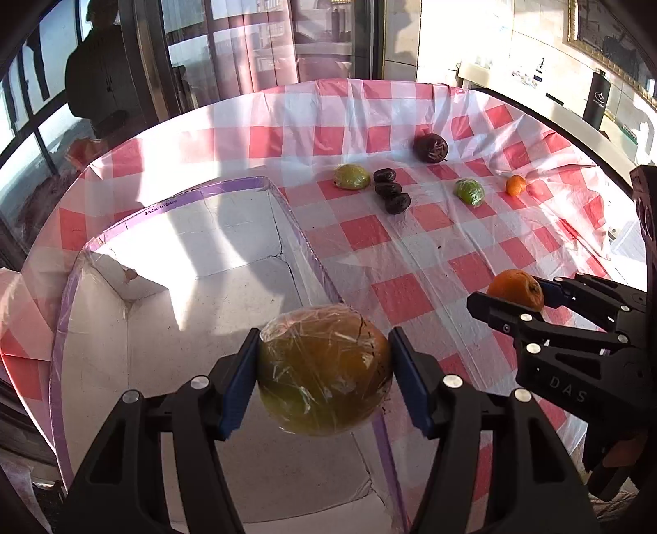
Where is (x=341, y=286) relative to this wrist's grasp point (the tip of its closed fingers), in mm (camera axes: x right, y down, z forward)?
(16, -16, 159)

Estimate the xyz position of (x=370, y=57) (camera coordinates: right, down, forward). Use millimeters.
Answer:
(111, -552, 477)

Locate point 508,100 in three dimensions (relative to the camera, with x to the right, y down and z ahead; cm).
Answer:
(50.5, -47.2, 44.6)

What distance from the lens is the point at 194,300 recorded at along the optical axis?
27.7 centimetres

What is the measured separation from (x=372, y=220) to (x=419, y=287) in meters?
0.12

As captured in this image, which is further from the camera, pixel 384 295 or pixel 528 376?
pixel 384 295

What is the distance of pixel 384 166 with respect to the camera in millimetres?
445

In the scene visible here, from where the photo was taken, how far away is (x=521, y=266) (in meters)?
0.30

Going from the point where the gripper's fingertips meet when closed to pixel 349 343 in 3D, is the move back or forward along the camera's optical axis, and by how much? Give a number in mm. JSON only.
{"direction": "back", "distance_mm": 37}

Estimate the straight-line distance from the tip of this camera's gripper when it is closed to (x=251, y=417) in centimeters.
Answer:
14.6

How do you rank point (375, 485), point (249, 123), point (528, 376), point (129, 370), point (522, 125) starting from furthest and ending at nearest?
1. point (522, 125)
2. point (249, 123)
3. point (129, 370)
4. point (375, 485)
5. point (528, 376)

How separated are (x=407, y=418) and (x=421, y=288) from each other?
149 millimetres

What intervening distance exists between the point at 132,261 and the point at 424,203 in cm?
42.6

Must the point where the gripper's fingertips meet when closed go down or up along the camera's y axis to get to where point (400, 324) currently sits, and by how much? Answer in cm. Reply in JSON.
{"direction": "down", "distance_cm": 2.3}

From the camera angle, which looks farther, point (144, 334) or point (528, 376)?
point (144, 334)

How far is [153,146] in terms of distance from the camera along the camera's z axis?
0.896 ft

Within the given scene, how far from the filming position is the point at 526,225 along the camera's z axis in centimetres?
35.5

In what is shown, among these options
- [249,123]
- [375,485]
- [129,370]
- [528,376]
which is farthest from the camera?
[249,123]

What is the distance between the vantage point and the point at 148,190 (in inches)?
11.68

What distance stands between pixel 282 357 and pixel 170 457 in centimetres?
22.7

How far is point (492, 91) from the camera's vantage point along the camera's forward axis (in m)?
0.47

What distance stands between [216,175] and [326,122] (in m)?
0.20

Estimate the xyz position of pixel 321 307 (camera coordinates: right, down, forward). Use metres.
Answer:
(-0.003, 0.017, 0.111)

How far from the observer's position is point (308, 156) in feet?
1.34

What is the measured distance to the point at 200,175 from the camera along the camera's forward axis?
1.106 ft

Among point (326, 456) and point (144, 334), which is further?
point (144, 334)

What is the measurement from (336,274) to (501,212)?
13.08 inches
